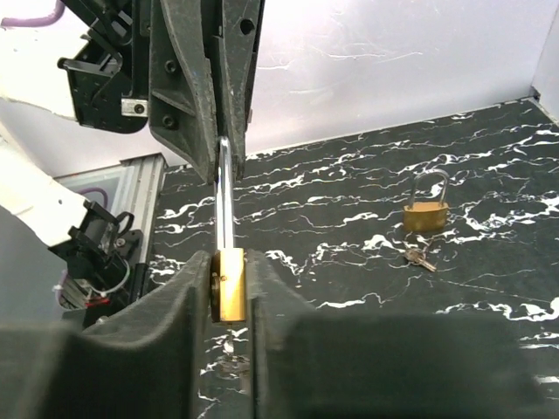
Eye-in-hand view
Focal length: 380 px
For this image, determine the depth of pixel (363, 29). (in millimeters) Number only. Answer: 647
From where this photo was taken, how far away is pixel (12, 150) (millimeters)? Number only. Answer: 418
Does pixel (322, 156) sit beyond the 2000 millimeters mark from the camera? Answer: no
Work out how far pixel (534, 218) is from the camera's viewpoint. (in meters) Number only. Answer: 0.556
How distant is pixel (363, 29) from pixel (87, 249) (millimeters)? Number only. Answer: 554
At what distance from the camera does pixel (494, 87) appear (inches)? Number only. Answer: 30.0
